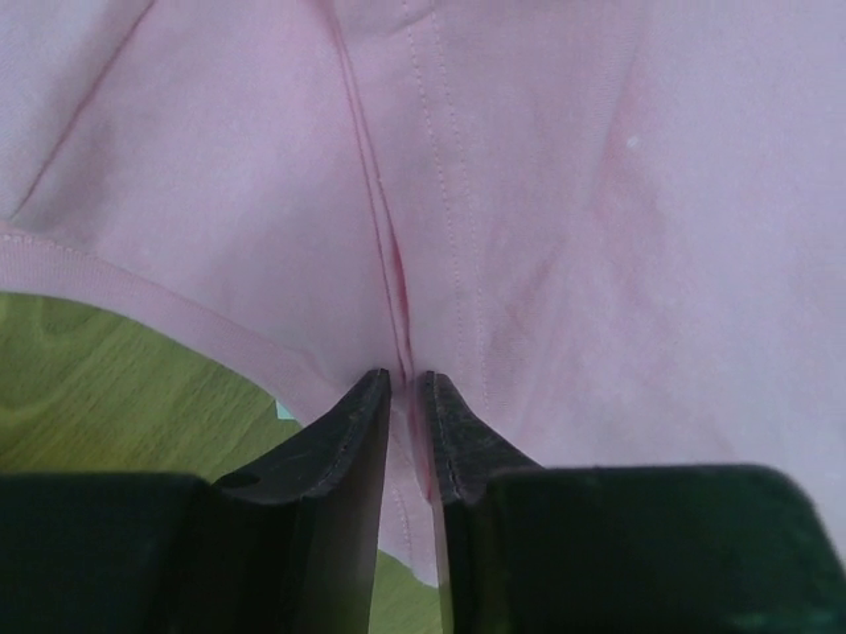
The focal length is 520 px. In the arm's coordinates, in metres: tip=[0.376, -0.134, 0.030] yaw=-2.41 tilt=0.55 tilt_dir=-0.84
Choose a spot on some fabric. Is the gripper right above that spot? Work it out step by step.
Fabric: pixel (571, 208)
Going straight down, the gripper lands at: (407, 369)
Error right in the picture: about 0.046 m
Error up in the picture: about 0.047 m
Picture right, in the arm's axes = (cos(yaw), sin(yaw)) = (cos(-2.41), sin(-2.41)) = (-0.744, -0.668)
Picture up, in the arm's axes = (-sin(yaw), cos(yaw)) = (0.668, -0.744)
Move = error right * picture right + error up * picture up = 0.046 * (-0.744, -0.668) + 0.047 * (0.668, -0.744) = (-0.003, -0.066) m
Goal = tip + move = (0.376, -0.134) + (-0.003, -0.066) = (0.373, -0.200) m
Length of the move = sqrt((-0.003)^2 + (-0.066)^2) = 0.066 m
Lined up (within 0.02 m)? 0.066 >= 0.02, so no
